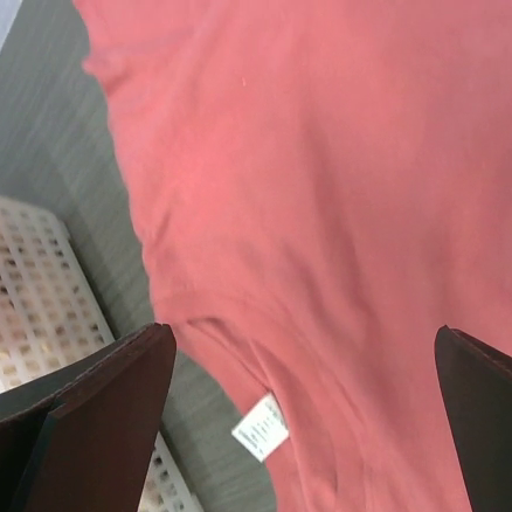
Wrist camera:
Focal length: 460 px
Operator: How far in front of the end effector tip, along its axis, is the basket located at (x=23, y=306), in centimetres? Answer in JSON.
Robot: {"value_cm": 9.1}
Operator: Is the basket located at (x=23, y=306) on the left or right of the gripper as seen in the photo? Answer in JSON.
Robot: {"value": "left"}
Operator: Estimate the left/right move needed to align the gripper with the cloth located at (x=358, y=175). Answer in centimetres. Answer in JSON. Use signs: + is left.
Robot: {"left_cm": -2.6}
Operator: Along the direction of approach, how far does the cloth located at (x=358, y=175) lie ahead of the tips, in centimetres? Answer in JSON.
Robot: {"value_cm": 10.5}
